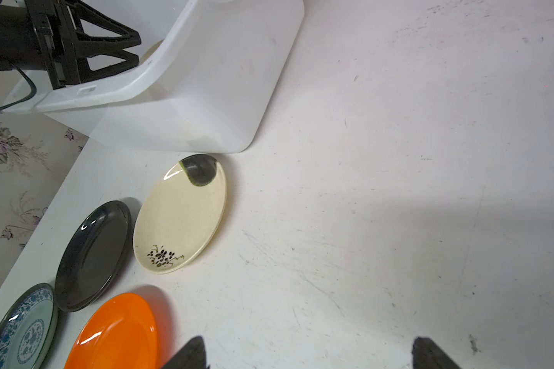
in-plane offset from the tool axis to the white plastic bin located at <190, 102>: left 11.1 centimetres / up 5.5 centimetres
L/R of the black plate located at <99, 245> w.r.t. gripper: left
the small cream plate located at <179, 218> offset from fingertips along pointing direction: 23.7 centimetres
the small cream plate located at <179, 218> offset left or right of the fingertips: left 16.4 centimetres
